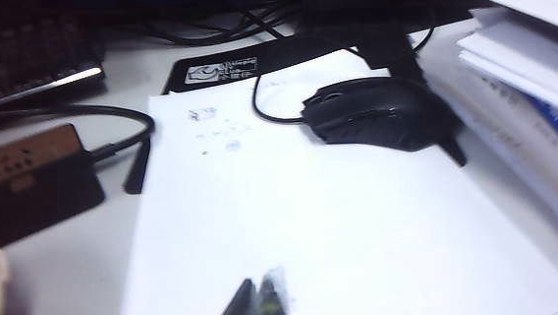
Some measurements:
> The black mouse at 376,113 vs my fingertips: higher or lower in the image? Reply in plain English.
The black mouse at 376,113 is higher in the image.
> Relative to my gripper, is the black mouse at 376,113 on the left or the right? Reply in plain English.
I'm going with right.
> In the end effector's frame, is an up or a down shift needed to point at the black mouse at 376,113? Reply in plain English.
Move down.
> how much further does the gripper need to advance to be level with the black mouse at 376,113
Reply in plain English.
9.0 inches or so.
